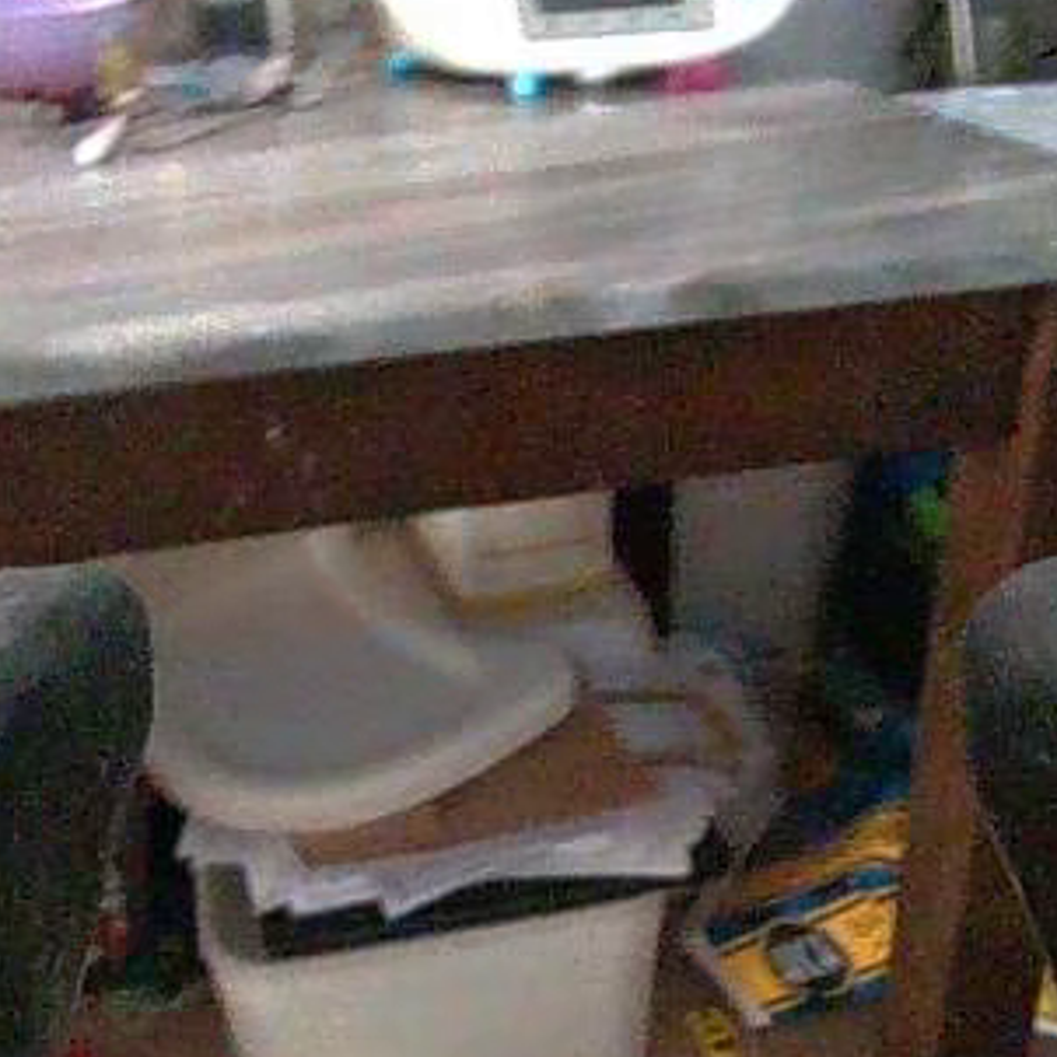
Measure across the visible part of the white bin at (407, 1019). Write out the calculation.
Real size: about 29.1 cm
Endpoints: (225, 1009), (644, 1033)
Size in the image = sqrt((644 - 225)^2 + (1033 - 1009)^2) = 420 px
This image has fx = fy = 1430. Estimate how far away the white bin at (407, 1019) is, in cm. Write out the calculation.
Depth = focal length * real size / size in the image = 1430 * 29.1 / 420 = 99.1 cm
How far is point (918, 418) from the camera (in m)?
0.557
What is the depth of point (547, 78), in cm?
83.5
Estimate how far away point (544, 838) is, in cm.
91.4
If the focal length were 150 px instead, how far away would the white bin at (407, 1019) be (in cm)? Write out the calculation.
Depth = focal length * real size / size in the image = 150 * 29.1 / 420 = 10.4 cm
